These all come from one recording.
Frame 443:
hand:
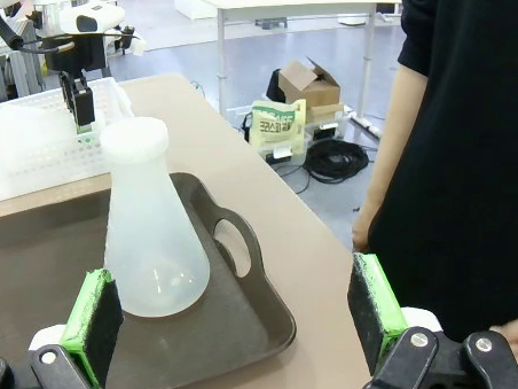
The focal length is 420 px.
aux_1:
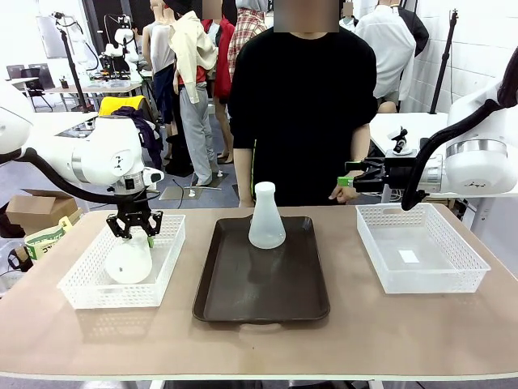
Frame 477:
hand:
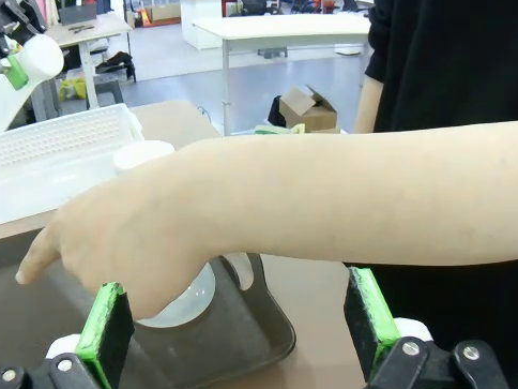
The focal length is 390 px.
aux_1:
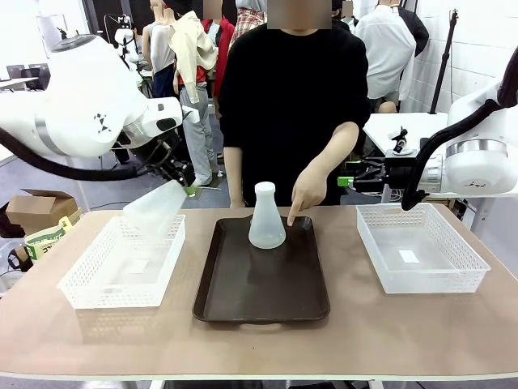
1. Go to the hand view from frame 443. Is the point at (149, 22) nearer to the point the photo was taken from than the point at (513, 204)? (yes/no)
no
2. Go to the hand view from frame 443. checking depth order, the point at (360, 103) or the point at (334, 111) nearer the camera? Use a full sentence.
In the depth comparison of the point at (360, 103) and the point at (334, 111), the closer one is the point at (334, 111).
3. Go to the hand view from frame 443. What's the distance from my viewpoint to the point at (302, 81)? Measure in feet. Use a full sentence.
The distance from the camera to the point at (302, 81) comes out to 7.1 ft.
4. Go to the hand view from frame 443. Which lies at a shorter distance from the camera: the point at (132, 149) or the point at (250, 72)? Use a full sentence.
Looking at the point at (132, 149) and the point at (250, 72), what sits nearer the lens is the point at (132, 149).
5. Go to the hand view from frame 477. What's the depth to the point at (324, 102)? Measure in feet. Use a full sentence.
In camera coordinates, the point at (324, 102) has a depth of 7.5 ft.
